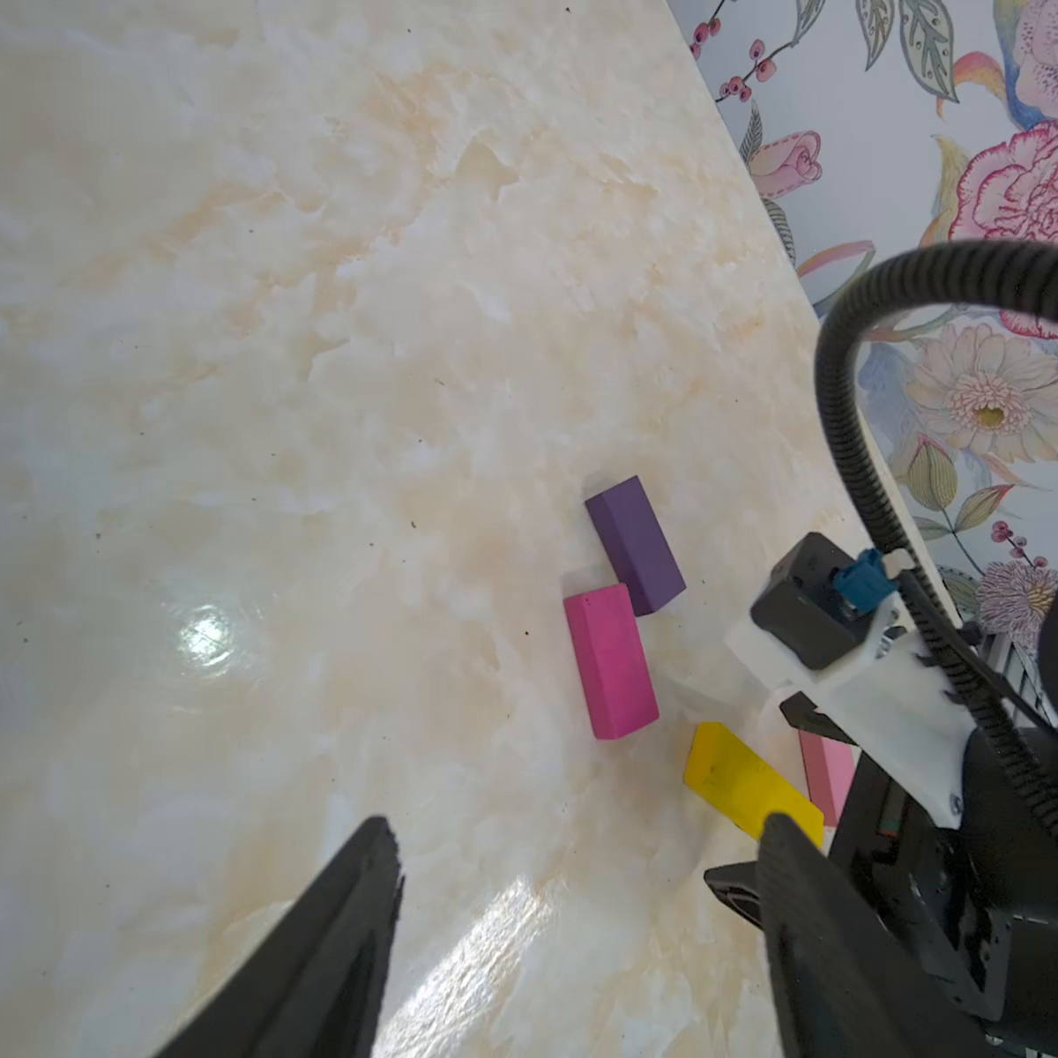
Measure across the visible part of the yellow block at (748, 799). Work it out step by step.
True size ≈ 3.4 cm
Edges: (730, 820), (774, 770)
Size in pixels = √((774 - 730)² + (820 - 770)²) = 67 px
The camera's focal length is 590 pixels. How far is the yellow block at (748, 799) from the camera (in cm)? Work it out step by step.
Distance from the camera = focal length · true size / size in pixels = 590 · 3.4 / 67 = 29.9 cm
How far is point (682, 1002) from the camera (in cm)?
25.5
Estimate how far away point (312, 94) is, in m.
0.261
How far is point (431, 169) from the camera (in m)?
0.292
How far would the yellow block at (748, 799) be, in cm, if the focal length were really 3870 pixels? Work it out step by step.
Distance from the camera = focal length · true size / size in pixels = 3870 · 3.4 / 67 = 196.4 cm
